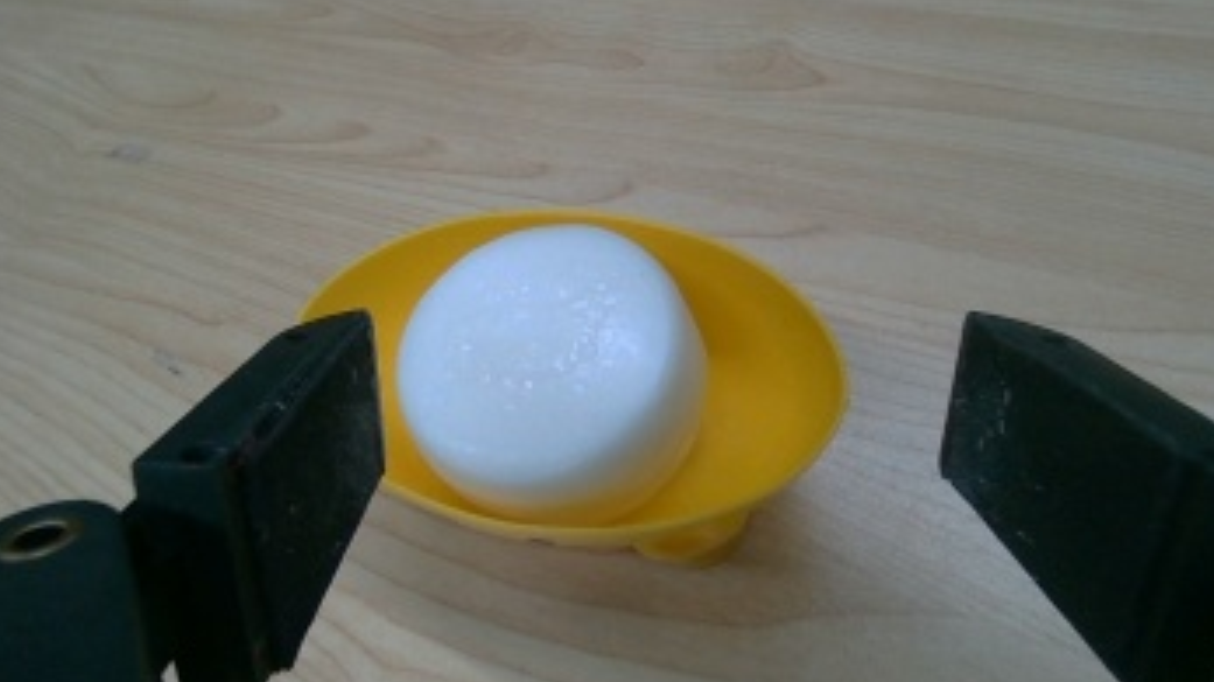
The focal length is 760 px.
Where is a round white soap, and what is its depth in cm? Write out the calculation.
Pixel: (554, 351)
Opposite edges: (418, 447), (687, 312)
Span in pixels = √((687 − 418)² + (447 − 312)²) = 301 px
Real span ≈ 6.1 cm
Distance = focal length × real span / span in pixels = 760 × 6.1 / 301 = 15.4 cm
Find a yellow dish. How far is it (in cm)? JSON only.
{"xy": [778, 372], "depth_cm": 16.3}
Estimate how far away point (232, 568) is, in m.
0.065
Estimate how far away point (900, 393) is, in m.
0.200
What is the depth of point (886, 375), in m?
0.204
